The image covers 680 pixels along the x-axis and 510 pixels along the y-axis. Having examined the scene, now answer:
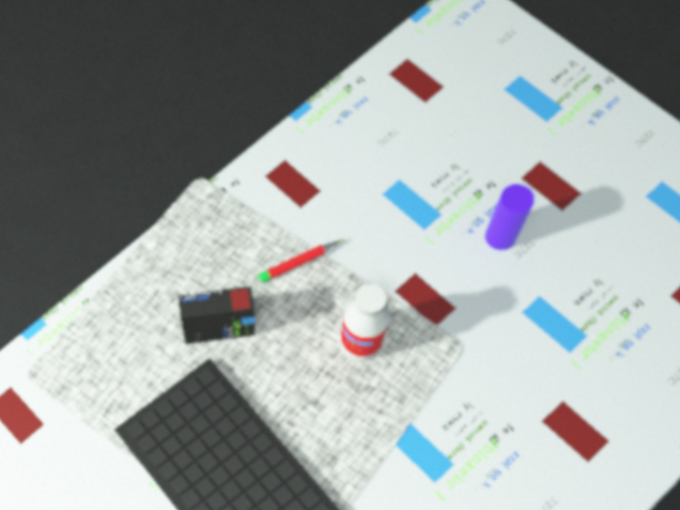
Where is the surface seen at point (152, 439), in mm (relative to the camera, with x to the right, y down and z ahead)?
(-195, 193, 1019)

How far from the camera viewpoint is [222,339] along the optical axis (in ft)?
3.589

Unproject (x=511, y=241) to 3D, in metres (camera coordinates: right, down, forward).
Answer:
(0.188, -0.013, 1.156)

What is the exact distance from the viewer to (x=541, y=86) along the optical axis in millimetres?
1281

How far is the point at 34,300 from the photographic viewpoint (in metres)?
1.833

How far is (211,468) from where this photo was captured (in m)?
1.010

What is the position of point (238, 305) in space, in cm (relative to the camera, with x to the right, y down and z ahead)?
(-10.6, 5.3, 103.5)

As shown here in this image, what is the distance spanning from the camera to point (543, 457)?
106.0 centimetres

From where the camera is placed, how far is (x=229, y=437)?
1.026 metres

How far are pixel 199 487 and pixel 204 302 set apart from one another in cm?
19.3

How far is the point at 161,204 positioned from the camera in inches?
76.66

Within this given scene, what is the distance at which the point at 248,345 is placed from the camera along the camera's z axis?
1095mm

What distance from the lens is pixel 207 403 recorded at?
1042mm
